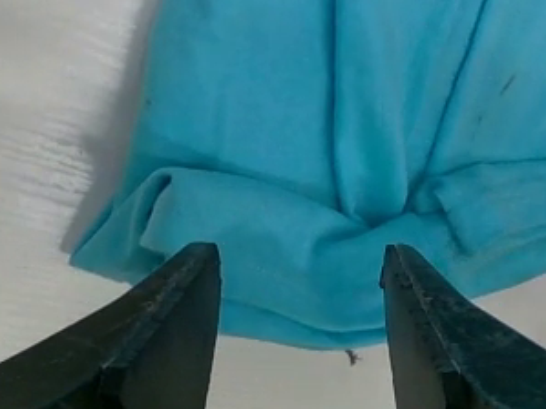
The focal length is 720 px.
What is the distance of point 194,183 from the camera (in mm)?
221

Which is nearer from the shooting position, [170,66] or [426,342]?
[426,342]

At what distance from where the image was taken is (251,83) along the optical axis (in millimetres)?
231

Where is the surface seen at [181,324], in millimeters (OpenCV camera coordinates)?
(-13, 18, 107)

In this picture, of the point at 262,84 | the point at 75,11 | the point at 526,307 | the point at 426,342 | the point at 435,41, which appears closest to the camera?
the point at 426,342

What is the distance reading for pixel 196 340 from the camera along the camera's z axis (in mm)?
118

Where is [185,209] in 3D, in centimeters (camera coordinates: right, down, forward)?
(-2.6, 0.1, 21.9)

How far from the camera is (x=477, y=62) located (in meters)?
0.269

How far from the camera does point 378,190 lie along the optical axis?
26.2 centimetres

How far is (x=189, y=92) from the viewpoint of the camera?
0.223 m

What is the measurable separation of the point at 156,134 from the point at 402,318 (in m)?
0.134

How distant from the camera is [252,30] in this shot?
224 millimetres

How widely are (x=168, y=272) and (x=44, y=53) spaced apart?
0.365ft

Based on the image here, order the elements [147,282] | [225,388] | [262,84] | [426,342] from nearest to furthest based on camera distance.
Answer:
[426,342] → [147,282] → [262,84] → [225,388]

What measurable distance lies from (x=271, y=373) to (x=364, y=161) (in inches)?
3.81

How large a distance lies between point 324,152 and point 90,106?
3.20 inches

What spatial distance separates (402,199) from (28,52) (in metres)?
0.138

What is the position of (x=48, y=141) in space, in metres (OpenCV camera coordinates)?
(-0.067, -0.019, 0.220)

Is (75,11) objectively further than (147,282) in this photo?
Yes

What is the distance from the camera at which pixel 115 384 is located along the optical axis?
0.264 feet

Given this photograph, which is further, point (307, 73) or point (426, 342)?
point (307, 73)

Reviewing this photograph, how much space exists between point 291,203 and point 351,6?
0.224 feet

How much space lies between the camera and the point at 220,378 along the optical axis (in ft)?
0.923
